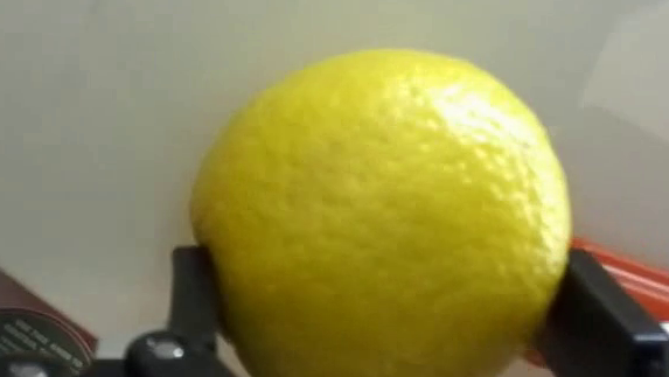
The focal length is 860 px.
I'd like to know the distance between point (x=117, y=260) and the yellow lemon at (x=380, y=215). Report lengths in m. Just the number.
0.067

I need to know which of point (x=117, y=260) and the yellow lemon at (x=380, y=215) is farther from the camera.
point (x=117, y=260)

Compute the depth of point (x=172, y=333) in camera coordinates. Report lengths in m. Just the number.
0.123

How far off is point (x=248, y=85) from whoever took this picture in m? Just the number.
0.180

